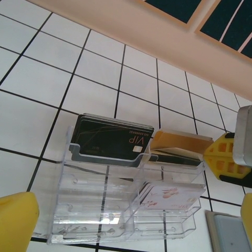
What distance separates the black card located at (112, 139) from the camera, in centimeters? 23.8
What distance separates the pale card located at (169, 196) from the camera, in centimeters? 27.9
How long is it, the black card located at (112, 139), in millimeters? 90
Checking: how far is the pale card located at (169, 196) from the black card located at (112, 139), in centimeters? 11.6
